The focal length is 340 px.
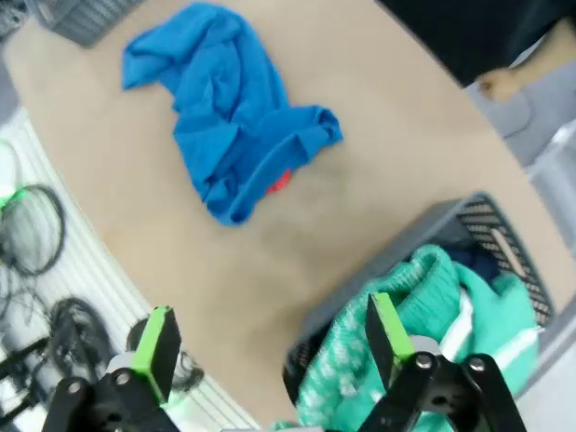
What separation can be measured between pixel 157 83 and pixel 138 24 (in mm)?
136

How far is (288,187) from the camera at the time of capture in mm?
479

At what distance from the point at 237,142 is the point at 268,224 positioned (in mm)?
125

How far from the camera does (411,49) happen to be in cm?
45.7

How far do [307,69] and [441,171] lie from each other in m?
0.248

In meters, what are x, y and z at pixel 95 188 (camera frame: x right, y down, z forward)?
(-0.323, -0.047, 0.505)

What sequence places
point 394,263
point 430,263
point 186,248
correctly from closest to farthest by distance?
point 430,263 < point 394,263 < point 186,248

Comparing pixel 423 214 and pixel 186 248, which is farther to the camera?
pixel 186 248

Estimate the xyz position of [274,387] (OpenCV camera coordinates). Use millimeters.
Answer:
(-22, 271, 489)

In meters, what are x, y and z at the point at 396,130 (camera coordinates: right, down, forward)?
(0.157, -0.124, 0.464)

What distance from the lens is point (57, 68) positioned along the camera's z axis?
509 mm

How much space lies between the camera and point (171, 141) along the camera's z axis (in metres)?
0.491

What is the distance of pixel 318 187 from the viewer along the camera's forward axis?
476 millimetres

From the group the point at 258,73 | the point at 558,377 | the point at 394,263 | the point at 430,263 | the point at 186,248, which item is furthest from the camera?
the point at 558,377

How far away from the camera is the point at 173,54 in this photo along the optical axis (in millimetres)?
447

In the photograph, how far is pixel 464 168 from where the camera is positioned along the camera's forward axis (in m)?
0.457

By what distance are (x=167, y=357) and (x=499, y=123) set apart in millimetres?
1613

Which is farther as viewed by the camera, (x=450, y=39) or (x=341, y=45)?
(x=450, y=39)

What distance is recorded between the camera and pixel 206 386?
0.646 metres

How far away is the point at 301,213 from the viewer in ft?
1.570

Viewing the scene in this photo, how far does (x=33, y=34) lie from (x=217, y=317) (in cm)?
71.7

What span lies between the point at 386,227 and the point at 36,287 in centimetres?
81.6

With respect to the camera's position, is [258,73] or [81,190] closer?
[258,73]
